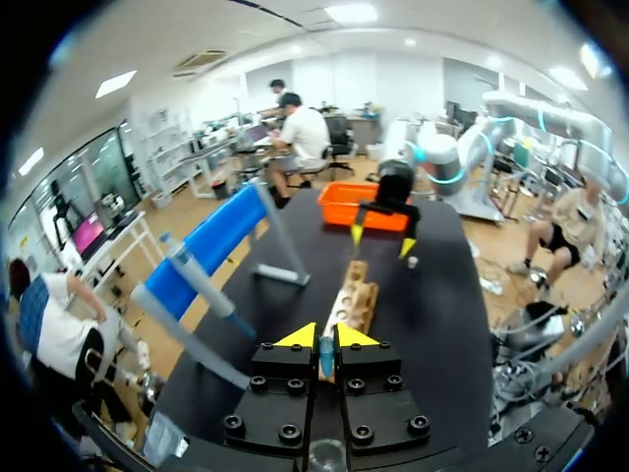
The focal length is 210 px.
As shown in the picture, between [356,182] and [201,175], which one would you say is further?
[201,175]

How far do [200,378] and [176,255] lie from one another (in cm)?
31.5

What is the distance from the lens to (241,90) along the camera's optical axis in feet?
14.920

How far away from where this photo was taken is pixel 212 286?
0.813ft

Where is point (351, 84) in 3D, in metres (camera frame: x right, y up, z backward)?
(0.623, 3.857, -3.837)

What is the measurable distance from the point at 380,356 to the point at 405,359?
34.7 cm

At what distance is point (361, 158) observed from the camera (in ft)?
11.589

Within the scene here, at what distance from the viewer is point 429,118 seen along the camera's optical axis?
3.826 m

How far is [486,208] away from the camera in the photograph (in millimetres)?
1919

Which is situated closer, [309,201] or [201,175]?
[309,201]

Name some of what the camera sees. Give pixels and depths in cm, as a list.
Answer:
- pipette [201, 285]: 23.3 cm

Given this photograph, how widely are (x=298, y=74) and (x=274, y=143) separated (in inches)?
155.52

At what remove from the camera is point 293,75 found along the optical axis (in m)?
4.016

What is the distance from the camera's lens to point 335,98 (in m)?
4.201

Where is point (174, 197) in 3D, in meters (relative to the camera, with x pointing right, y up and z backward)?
(-2.981, 0.973, -3.266)

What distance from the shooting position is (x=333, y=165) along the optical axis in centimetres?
300.0

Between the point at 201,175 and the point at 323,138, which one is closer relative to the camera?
the point at 323,138

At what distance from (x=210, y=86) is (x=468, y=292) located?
6342 millimetres
